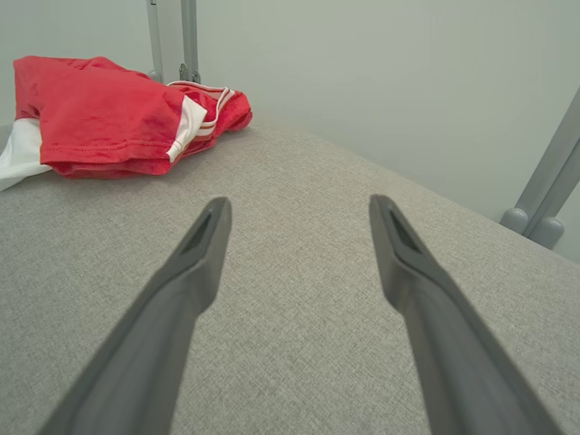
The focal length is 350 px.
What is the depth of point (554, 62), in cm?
51.5
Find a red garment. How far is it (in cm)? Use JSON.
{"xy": [112, 115], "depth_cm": 32.5}
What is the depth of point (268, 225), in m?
0.310
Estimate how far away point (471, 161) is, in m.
0.643
